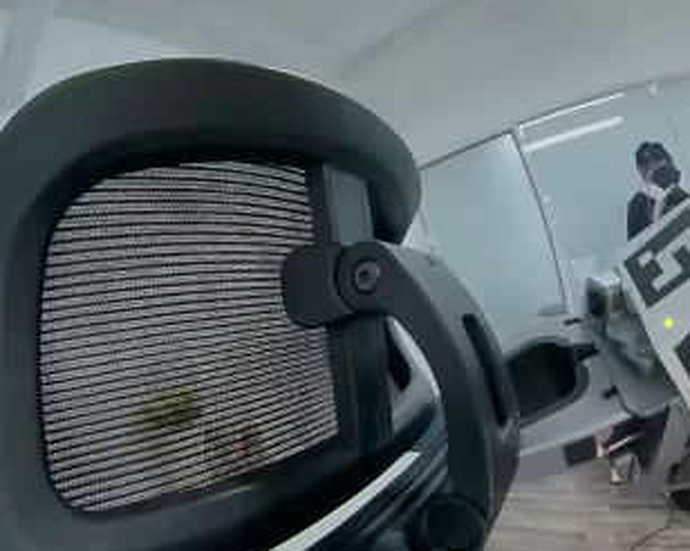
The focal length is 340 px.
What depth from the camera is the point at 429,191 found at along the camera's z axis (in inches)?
107.17

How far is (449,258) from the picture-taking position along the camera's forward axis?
8.674ft

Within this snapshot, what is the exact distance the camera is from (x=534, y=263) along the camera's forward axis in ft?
8.03

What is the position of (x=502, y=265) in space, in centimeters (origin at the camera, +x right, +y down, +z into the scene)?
(111.6, -10.7, 251.5)

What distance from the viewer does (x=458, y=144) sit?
2635mm

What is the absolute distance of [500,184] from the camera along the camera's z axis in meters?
2.56

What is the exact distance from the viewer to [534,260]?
2448mm

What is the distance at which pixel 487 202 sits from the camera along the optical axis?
2.58 meters

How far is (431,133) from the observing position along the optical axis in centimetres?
269.7

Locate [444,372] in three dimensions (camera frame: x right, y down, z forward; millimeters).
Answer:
(39, 35, 129)

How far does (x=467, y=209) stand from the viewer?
262.7cm
